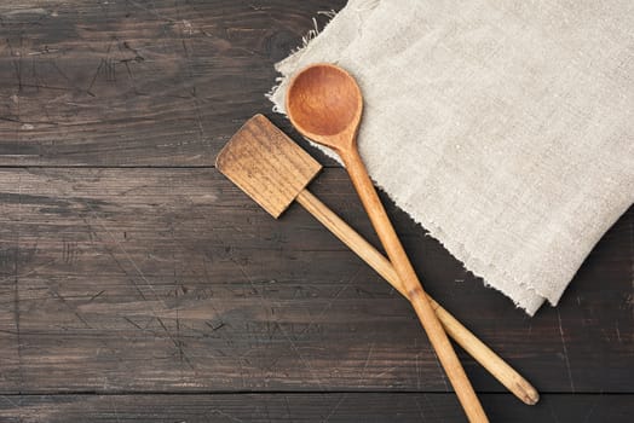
How wide is the spoon bowl at pixel (326, 105) where the fingers would close on it?
a. 2.1 cm
b. 5.6 cm
c. 3.5 cm
b. 5.6 cm
How wide is the spatula head at pixel (266, 164) where the fingers would close on it?
a. 7.3 cm
b. 5.2 cm
b. 5.2 cm
how long is the spatula handle at pixel (443, 313) actually, not in the image
a. 23.0 cm
b. 16.0 cm
a. 23.0 cm
Give the depth of the spoon bowl at pixel (326, 105) relative to the camera.
a. 78.9 cm
b. 48.2 cm
c. 129.1 cm
a. 78.9 cm
Not the pixel distance, the real one: how far is the wooden spatula at pixel (290, 180) from the spatula head at pixel (266, 164)?
a. 2.2 cm
b. 11.5 cm
c. 6.6 cm
d. 3.8 cm
a. 2.2 cm
The wooden spatula at pixel (290, 180) — how long is it?
a. 30.1 cm
b. 18.8 cm
c. 48.3 cm
a. 30.1 cm
Distance of the spatula handle at pixel (443, 313) from the lens?
a. 173.6 cm
b. 50.9 cm
c. 115.3 cm
d. 76.6 cm
d. 76.6 cm
